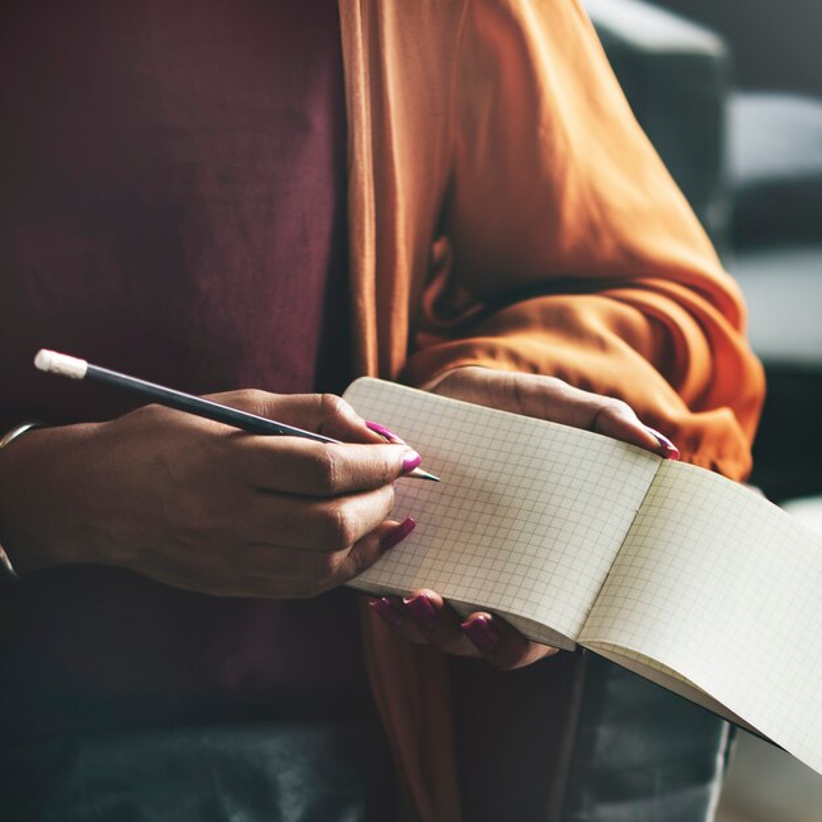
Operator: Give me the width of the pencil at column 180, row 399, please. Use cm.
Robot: 0.7 cm
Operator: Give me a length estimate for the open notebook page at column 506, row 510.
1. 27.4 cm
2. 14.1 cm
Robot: 2
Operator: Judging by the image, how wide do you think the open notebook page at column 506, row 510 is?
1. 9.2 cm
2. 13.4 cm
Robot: 1
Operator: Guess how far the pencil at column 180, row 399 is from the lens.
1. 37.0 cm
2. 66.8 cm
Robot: 2
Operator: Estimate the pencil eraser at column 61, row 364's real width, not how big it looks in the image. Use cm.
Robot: 0.8 cm
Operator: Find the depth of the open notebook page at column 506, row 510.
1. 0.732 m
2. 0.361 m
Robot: 1
